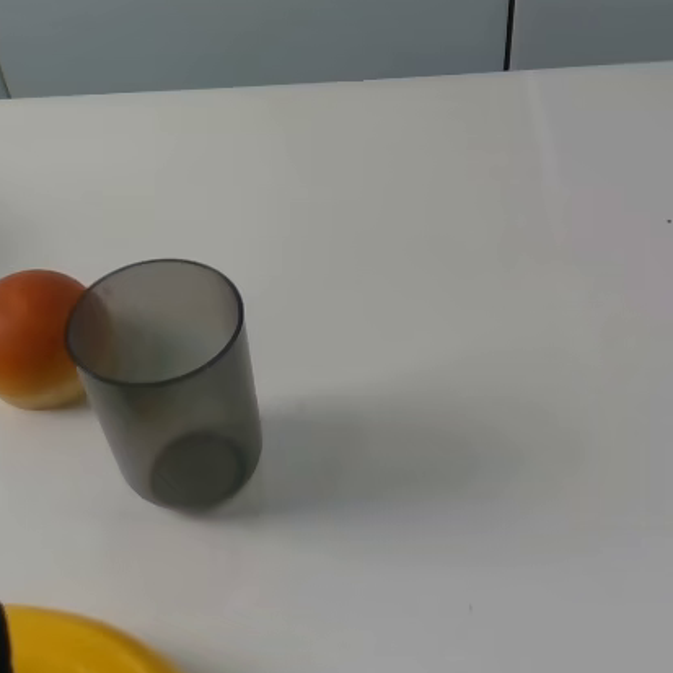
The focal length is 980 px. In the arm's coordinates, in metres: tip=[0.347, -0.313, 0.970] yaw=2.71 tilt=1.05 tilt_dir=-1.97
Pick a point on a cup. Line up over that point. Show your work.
Cup: pixel (168, 387)
Going straight down, the gripper lands: below the picture
Gap right in the picture ≈ -0.085 m
Gap up in the picture ≈ 0.172 m
Picture right, in the arm's axes = (cos(yaw), sin(yaw)) = (cos(2.71), sin(2.71)) = (-0.908, 0.418)
Picture up, in the arm's axes = (-sin(yaw), cos(yaw)) = (-0.418, -0.908)
Move = gap right × picture right + gap up × picture up = -0.085 × (-0.908, 0.418) + 0.172 × (-0.418, -0.908) = (0.005, -0.192) m
Goal = tip + move = (0.347, -0.313) + (0.005, -0.192) = (0.352, -0.505) m
Length of the move = √(0.005² + (-0.192)²) = 0.192 m
Lined up before the move (within 0.02 m)? 0.192 ≥ 0.02, so no
